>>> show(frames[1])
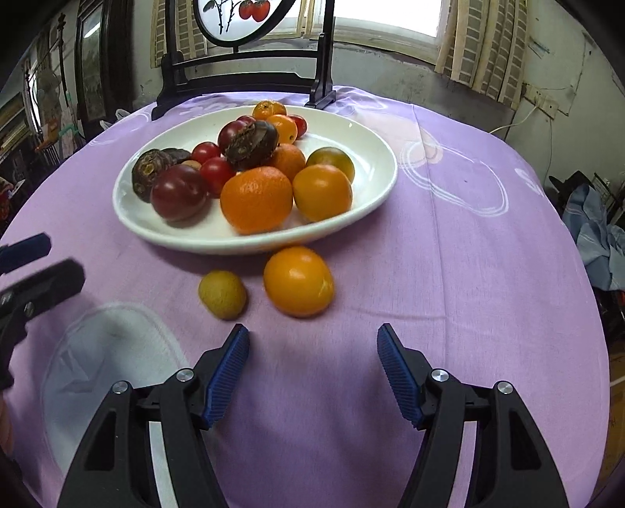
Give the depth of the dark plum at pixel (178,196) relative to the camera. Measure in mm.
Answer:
About 133 mm from the camera.
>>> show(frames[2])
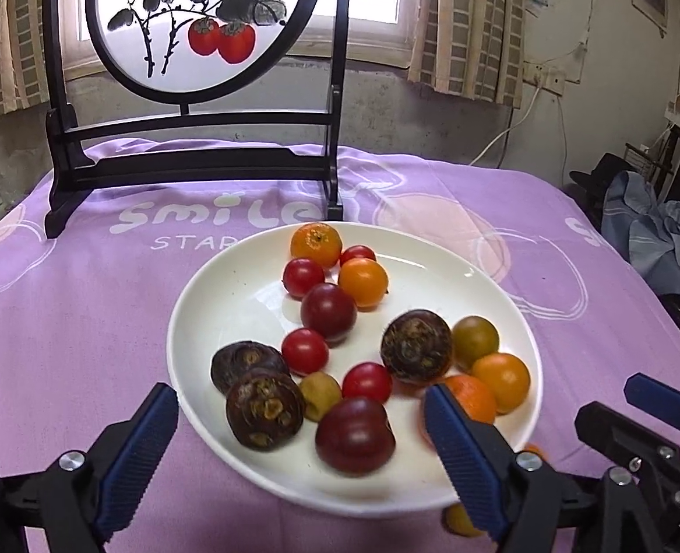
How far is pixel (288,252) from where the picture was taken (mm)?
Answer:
It's about 310 mm away.
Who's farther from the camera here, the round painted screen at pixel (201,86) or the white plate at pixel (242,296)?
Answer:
That would be the round painted screen.
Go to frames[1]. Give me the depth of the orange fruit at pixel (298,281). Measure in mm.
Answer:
That's 116 mm.
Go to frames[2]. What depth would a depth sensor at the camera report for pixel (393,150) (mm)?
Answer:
About 1062 mm from the camera.
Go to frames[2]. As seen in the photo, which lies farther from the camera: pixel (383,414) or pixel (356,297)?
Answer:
The more distant is pixel (356,297).
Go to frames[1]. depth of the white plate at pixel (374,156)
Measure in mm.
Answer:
Its depth is about 207 mm.
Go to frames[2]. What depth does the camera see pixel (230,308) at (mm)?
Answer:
260 mm or so.
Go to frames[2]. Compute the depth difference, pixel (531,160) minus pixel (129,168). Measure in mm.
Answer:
My estimate is 705 mm.
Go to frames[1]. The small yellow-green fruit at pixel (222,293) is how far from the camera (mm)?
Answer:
The depth is 117 mm.
